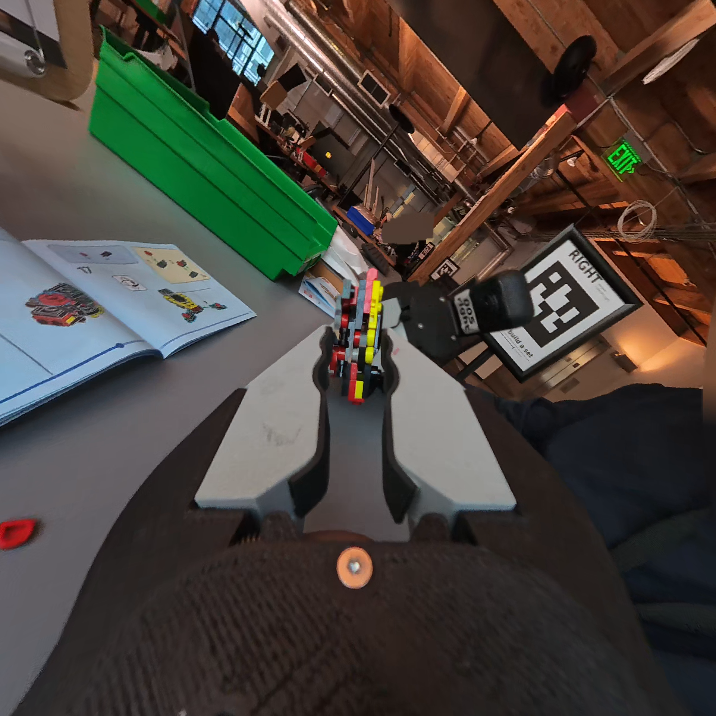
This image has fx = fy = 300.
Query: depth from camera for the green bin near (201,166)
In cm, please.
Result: 35.4cm.
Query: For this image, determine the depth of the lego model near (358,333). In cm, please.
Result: 14.2cm.
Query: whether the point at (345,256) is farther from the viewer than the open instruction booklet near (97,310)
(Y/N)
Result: Y.
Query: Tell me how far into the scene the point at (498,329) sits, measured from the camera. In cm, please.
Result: 24.6cm.
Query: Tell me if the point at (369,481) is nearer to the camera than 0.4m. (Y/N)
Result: Y.
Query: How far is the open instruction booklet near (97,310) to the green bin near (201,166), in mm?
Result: 285mm.
